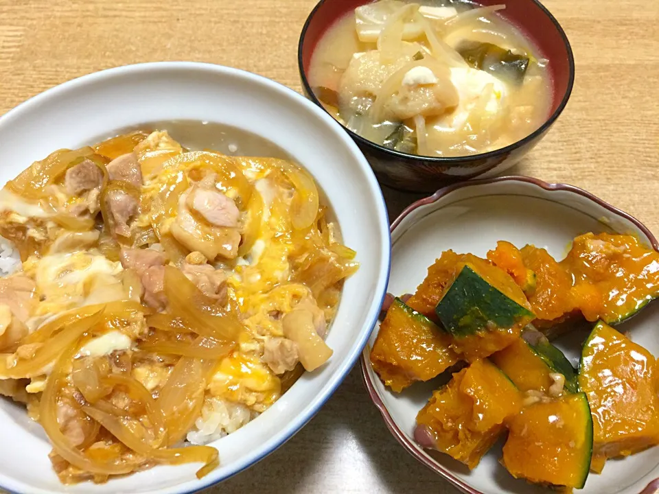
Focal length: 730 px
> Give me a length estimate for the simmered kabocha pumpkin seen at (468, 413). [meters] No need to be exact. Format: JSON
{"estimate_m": 0.04}
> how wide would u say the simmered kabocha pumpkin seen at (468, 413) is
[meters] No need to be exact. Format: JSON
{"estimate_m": 0.03}
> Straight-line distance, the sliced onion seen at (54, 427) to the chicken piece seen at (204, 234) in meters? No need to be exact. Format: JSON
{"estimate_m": 0.09}
